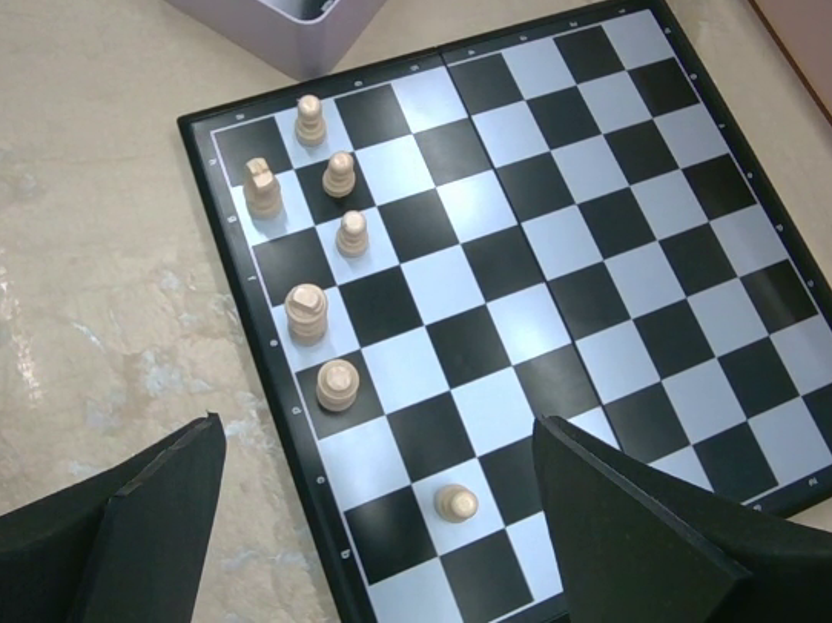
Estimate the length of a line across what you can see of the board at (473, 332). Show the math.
True span ~ 28.1 cm
Edge pixels: (268, 401), (792, 226)
Span in pixels = sqrt((792 - 268)**2 + (401 - 226)**2) = 552 px
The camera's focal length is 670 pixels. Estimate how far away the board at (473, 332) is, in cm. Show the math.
Depth = focal length * true span / span in pixels = 670 * 28.1 / 552 = 34.1 cm
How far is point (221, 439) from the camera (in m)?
0.14
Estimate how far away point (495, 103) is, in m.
0.35
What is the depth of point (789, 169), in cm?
37.6
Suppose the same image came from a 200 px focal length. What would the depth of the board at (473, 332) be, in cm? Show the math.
Depth = focal length * true span / span in pixels = 200 * 28.1 / 552 = 10.2 cm
